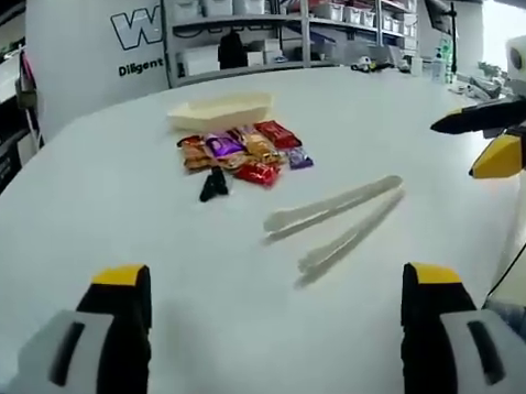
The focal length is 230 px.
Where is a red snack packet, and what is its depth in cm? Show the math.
Pixel: (261, 173)
Edge pixels: (241, 167), (277, 179)
Size in the image = sqrt((277 - 241)**2 + (179 - 167)**2) = 38 px
Real size ~ 4.1 cm
Distance = focal length * real size / size in the image = 230 * 4.1 / 38 = 24.8 cm
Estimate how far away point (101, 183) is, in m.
0.253
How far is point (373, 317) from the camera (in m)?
0.103
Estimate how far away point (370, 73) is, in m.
1.083
